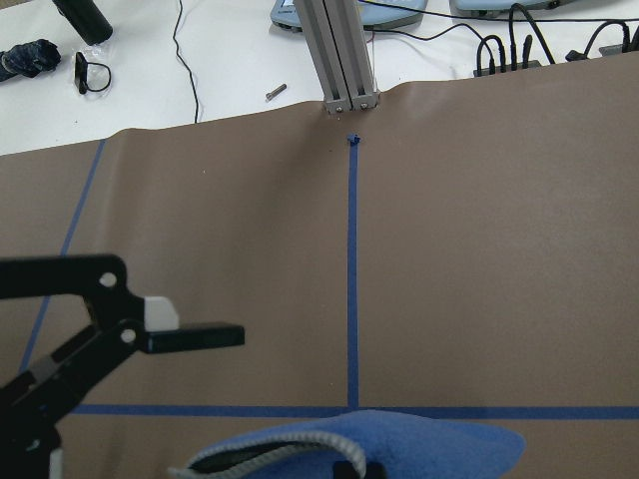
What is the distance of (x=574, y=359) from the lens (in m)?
0.40

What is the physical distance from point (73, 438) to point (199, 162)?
1.195ft

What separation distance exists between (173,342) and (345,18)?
15.66 inches

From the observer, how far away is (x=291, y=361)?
46.4 cm

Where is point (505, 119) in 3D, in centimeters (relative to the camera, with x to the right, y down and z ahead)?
(21.5, -13.8, 53.8)

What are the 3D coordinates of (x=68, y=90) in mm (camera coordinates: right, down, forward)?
(-552, -324, 1009)

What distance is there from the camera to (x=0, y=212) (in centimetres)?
69.9

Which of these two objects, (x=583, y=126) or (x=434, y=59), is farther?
(x=434, y=59)

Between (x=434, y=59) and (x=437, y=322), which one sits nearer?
(x=437, y=322)

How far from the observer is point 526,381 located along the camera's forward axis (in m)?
0.40

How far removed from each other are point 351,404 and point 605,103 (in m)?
0.43

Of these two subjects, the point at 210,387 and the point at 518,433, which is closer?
the point at 518,433

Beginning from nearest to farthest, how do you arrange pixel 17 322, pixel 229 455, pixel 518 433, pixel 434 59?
pixel 229 455, pixel 518 433, pixel 17 322, pixel 434 59

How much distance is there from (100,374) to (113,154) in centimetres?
56.2

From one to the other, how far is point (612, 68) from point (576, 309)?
0.31 metres

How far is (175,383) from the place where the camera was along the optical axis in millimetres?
485

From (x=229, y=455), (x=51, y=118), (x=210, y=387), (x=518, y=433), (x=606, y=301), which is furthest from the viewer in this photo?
(x=51, y=118)

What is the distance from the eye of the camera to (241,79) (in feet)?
2.85

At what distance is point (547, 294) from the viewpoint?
0.43 m

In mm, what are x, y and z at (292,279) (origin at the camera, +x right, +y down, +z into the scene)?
(-32, 46, 509)

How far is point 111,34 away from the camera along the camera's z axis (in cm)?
107.3

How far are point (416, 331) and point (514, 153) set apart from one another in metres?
0.23

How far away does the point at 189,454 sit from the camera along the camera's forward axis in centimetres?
44.5
